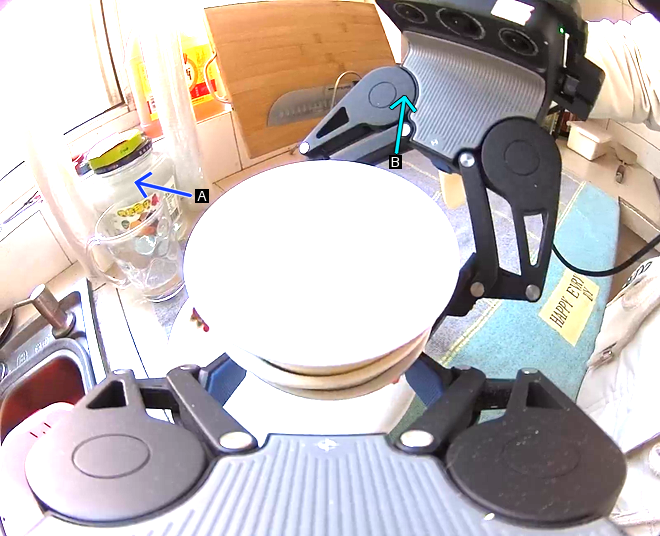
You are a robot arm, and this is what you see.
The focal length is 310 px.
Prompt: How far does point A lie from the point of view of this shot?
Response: Roughly 29.1 centimeters

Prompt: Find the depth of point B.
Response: Roughly 14.8 centimeters

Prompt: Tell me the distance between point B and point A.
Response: Roughly 29.7 centimeters

